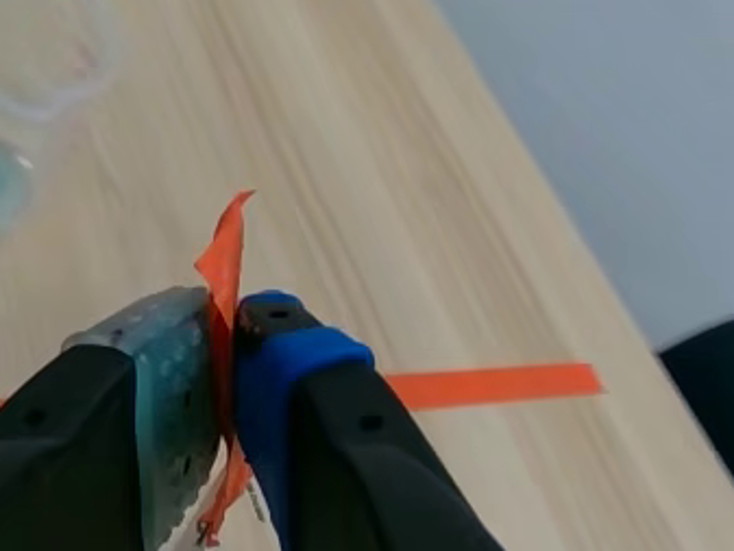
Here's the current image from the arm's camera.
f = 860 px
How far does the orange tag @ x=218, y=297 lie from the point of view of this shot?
~12.6 cm
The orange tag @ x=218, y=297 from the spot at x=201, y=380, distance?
~1.3 cm
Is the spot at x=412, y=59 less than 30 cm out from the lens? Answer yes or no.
no
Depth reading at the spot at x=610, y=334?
~51.3 cm
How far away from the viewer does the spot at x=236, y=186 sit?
~42.7 cm
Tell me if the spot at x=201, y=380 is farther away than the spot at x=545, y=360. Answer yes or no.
no
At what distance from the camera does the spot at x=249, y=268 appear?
~39.4 cm
